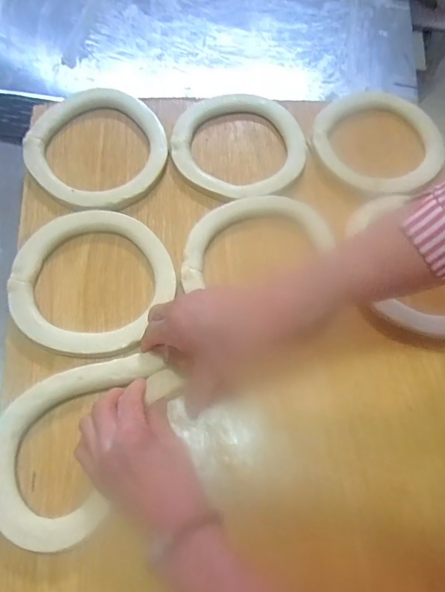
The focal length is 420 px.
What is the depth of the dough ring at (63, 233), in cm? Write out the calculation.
Edge pixels: (7, 283), (176, 283)
Real size ≈ 17.8 cm
Apparent size = 176 - 7 = 169 px
Distance = focal length · real size / apparent size = 420 · 17.8 / 169 = 44.2 cm
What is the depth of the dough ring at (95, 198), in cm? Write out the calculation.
Edge pixels: (22, 149), (167, 149)
Real size ≈ 17.6 cm
Apparent size = 167 - 22 = 145 px
Distance = focal length · real size / apparent size = 420 · 17.6 / 145 = 51.0 cm
